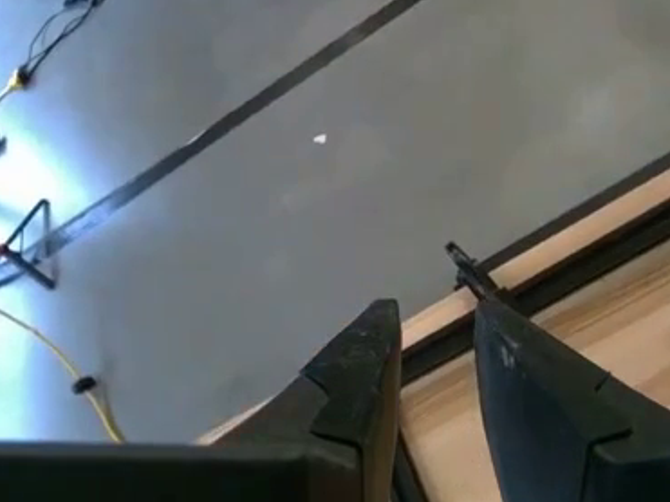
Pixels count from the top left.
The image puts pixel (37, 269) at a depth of 2.23 meters.
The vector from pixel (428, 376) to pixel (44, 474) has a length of 0.42 meters.
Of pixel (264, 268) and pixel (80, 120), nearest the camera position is pixel (264, 268).
